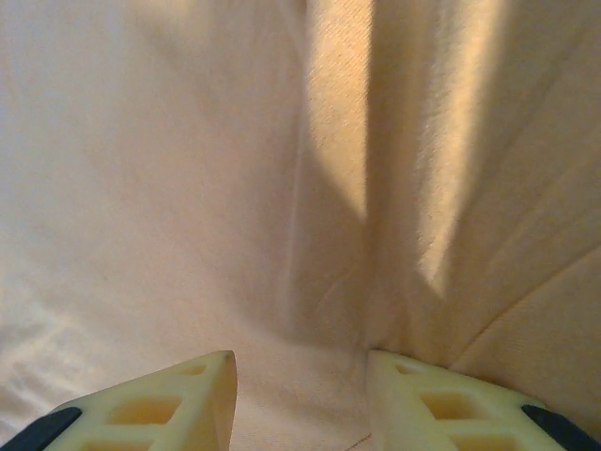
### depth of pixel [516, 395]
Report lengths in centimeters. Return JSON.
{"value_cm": 6.7}

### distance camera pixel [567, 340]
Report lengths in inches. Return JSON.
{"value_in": 2.7}

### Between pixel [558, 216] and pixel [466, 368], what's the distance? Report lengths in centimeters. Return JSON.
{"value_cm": 3.6}

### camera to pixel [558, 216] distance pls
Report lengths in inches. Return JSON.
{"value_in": 2.6}

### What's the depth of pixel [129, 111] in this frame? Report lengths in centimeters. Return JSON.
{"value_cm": 14.4}

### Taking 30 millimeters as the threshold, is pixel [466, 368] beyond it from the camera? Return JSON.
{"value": true}

